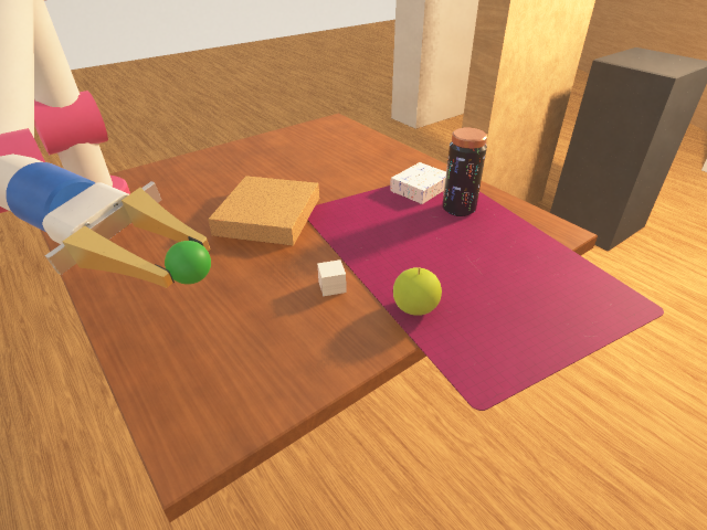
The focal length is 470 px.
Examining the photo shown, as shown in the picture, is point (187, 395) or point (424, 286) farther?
point (424, 286)

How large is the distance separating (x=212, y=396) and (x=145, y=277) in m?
0.17

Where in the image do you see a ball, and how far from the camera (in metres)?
(188,262), 0.413 metres

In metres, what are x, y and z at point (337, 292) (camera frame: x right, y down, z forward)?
(-0.022, 0.038, 0.659)

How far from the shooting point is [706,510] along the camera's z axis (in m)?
1.11

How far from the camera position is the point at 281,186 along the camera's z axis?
847 mm

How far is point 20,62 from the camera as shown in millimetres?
587

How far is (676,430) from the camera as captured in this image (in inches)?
50.35

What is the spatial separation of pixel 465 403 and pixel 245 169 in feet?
2.94

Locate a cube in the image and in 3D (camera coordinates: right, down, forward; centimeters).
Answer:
(331, 277), at (-2.9, 1.7, 64.1)

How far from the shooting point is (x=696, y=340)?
154.1cm

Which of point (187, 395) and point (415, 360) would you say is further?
point (415, 360)

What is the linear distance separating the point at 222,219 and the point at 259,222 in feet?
0.20

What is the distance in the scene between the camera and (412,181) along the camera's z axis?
2.828 feet

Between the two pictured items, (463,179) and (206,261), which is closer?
(206,261)

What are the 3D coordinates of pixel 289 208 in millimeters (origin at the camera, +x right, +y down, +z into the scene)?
(-105, -95, 785)

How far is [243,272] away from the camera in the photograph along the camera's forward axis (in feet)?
2.31

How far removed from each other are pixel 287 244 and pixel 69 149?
1.261ft

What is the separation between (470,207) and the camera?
80.2cm

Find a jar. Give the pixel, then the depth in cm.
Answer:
[464,171], 76.1 cm

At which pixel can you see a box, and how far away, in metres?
[419,182], 0.858 metres
